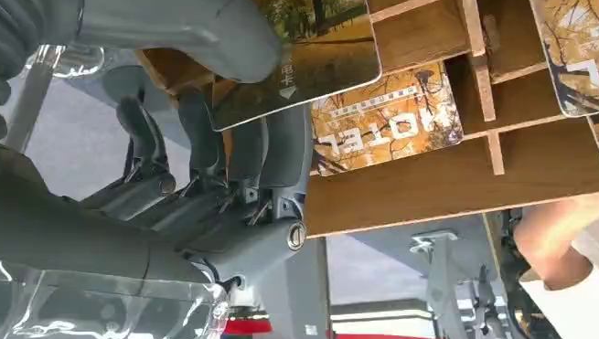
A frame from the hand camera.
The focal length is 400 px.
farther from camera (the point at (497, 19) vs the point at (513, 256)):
the point at (513, 256)
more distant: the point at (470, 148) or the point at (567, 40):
the point at (470, 148)
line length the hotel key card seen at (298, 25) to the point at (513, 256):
202cm
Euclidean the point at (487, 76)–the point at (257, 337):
126cm
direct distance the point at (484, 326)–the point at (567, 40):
190cm
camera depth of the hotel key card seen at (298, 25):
12cm
